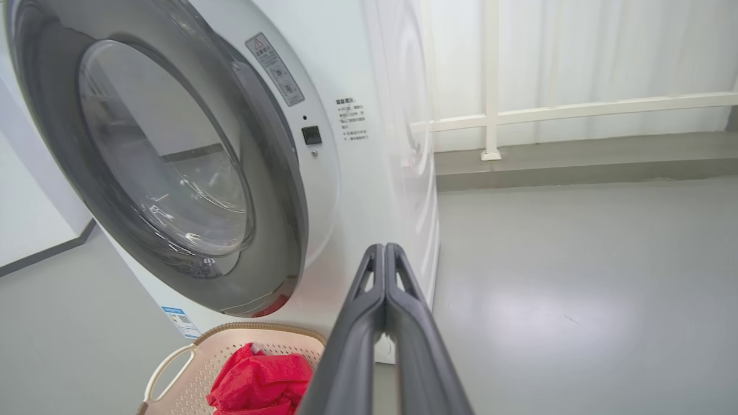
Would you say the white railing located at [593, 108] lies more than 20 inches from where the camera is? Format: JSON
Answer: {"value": true}
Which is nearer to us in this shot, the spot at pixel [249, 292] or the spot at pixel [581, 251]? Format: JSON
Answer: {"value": "spot at pixel [249, 292]"}
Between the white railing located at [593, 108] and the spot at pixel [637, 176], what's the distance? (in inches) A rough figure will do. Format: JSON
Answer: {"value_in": 12}
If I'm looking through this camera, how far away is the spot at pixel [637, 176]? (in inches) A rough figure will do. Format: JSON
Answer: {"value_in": 43}
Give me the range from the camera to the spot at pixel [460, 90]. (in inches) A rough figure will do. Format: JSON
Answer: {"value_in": 52}
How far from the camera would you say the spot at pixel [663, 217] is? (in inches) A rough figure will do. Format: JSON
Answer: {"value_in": 35}
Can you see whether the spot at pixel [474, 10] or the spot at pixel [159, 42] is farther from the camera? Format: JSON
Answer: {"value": "spot at pixel [474, 10]"}
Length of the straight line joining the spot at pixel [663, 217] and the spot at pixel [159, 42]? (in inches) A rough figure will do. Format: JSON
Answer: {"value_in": 51}
